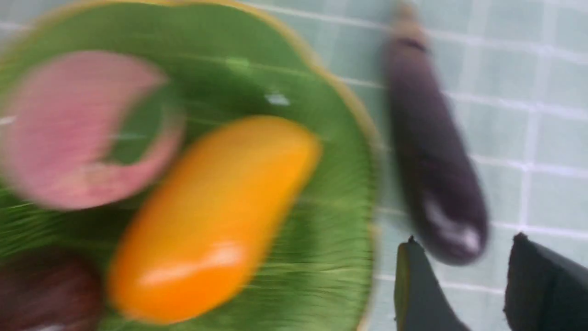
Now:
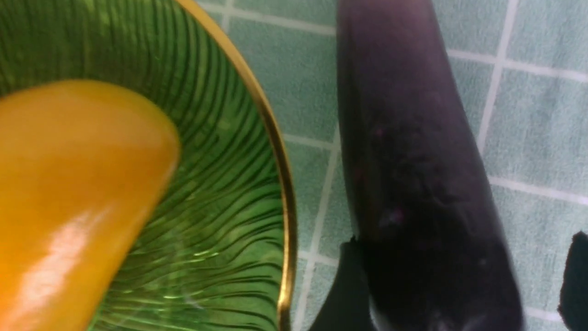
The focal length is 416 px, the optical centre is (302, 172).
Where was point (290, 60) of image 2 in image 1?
[366, 101]
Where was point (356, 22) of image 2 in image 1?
[407, 80]
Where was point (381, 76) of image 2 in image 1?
[424, 104]
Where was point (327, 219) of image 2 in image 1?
[392, 186]
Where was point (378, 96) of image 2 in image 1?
[424, 114]
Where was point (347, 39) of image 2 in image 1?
[403, 88]
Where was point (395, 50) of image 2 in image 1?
[429, 92]
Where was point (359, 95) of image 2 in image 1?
[414, 114]
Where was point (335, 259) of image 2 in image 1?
[398, 209]
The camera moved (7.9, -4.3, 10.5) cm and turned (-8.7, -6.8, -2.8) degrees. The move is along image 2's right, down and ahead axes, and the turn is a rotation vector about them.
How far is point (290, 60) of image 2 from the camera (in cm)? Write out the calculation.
Match in image 1: (366, 101)
Lens distortion: small
Without the rotation = (366, 101) rotated by (8.7, 6.8, 2.8) degrees = (427, 36)
Shift in x = 427 - 290 = 137 px
Pixels from centre = 427 - 302 = 125 px
Depth = (focal length * move right - pixels from centre * move ahead) / shift = (416 * 7.9 - 125 * 10.5) / 137 = (3286.4 - 1312.5) / 137 = 1973.9 / 137 = 14.4 cm
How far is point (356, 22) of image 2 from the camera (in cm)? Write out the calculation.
Match in image 1: (407, 80)
Lens distortion: small
Without the rotation = (407, 80) rotated by (8.7, 6.8, 2.8) degrees = (474, 13)
Shift in x = 474 - 356 = 118 px
Pixels from centre = 474 - 302 = 172 px
Depth = (focal length * move right - pixels from centre * move ahead) / shift = (416 * 7.9 - 172 * 10.5) / 118 = (3286.4 - 1806) / 118 = 1480.4 / 118 = 12.5 cm
